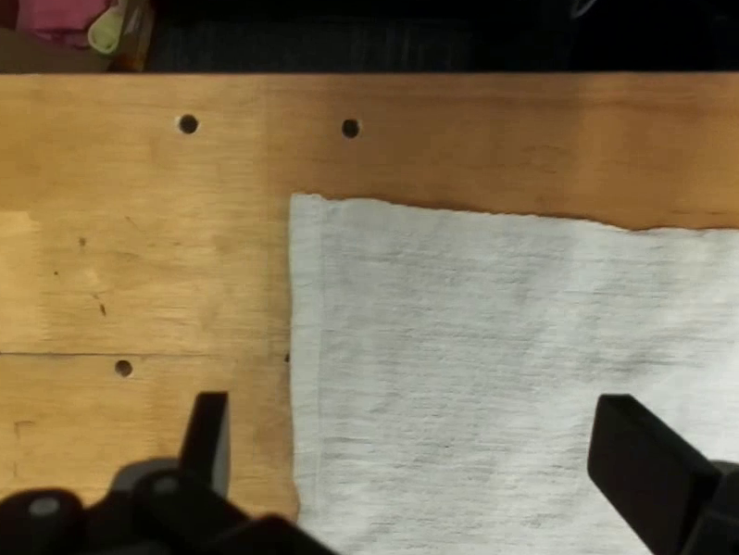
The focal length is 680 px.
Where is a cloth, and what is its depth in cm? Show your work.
Position in the image: (57, 21)
Endpoints: (18, 17), (98, 17)
Size in pixels = 98 - 18 = 80 px
True size ~ 13.5 cm
Distance = focal length * true size / size in pixels = 680 * 13.5 / 80 = 114.8 cm
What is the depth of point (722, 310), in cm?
34.7
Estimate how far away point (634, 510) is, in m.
0.142
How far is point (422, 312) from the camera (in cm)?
35.3
